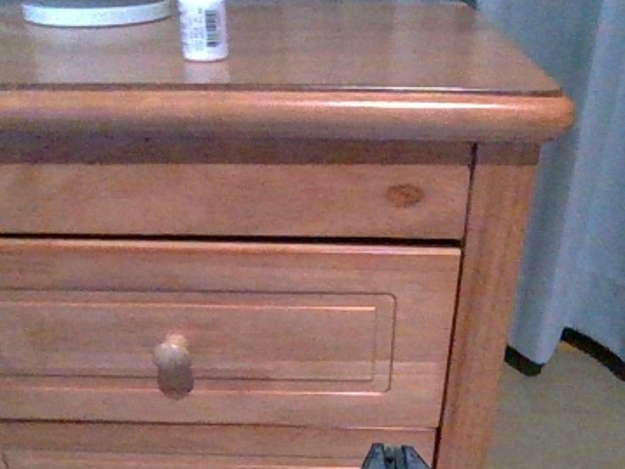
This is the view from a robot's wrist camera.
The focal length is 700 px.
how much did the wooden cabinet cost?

can't tell from the photo

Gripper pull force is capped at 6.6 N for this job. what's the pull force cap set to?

The pull force cap is 6.6 N.

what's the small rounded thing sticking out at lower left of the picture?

It's a drawer knob.

Which lies at the greater depth: the medicine bottle near (201,11) or the spot at pixel (620,61)?

spot at pixel (620,61)

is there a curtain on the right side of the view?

Yes, a light blue-grey curtain hangs there.

